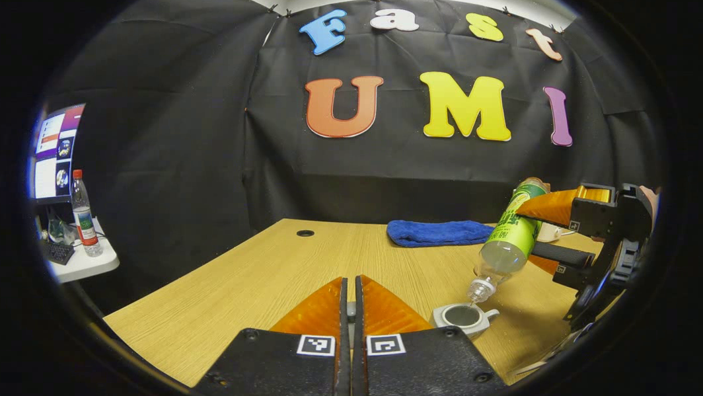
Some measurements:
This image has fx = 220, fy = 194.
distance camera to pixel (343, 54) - 68.7cm
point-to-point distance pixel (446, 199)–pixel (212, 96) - 97.3cm
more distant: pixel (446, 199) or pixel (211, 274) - pixel (446, 199)
